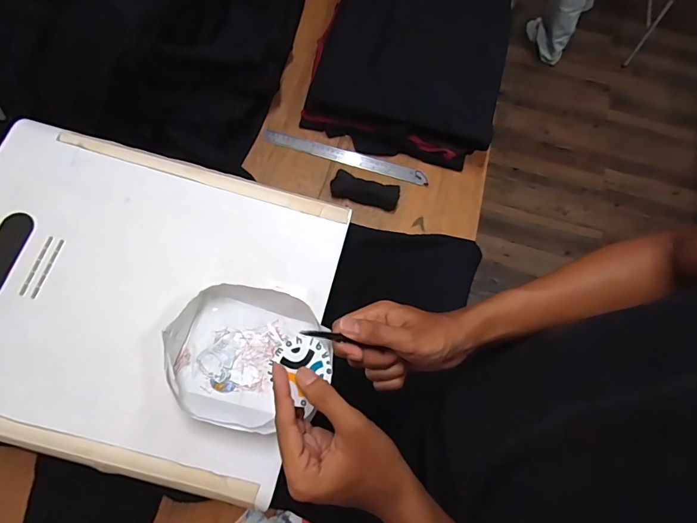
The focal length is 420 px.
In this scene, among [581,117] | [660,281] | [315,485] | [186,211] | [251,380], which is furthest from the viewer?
[581,117]

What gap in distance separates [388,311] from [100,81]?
0.545 m

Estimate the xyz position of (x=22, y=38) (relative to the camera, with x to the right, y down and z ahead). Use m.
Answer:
(-0.440, -0.302, 0.561)

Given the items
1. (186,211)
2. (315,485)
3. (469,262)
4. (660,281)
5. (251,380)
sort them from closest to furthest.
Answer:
(315,485), (660,281), (251,380), (186,211), (469,262)

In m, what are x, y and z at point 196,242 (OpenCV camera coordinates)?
(-0.206, -0.025, 0.561)

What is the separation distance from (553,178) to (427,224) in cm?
121.8

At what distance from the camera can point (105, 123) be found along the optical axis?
66.4cm

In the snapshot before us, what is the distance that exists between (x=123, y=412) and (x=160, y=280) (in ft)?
0.542

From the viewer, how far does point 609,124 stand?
1846 millimetres

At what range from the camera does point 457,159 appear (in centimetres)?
80.7

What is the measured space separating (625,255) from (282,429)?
36.4 centimetres

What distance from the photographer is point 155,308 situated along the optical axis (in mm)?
539

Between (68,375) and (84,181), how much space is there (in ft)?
0.857

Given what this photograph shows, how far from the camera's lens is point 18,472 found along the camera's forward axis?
63.3cm

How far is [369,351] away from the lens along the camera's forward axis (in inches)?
15.30

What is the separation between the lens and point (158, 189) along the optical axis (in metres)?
0.582

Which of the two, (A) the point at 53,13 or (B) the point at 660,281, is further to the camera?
(A) the point at 53,13

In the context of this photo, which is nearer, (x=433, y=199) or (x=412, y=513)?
(x=412, y=513)

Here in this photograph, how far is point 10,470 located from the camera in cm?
63.2

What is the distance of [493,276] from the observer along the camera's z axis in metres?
1.576

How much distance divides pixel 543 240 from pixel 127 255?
153.3 centimetres

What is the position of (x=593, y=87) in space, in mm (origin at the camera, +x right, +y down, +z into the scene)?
(1119, -797, 1899)

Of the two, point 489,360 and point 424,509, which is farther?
point 489,360
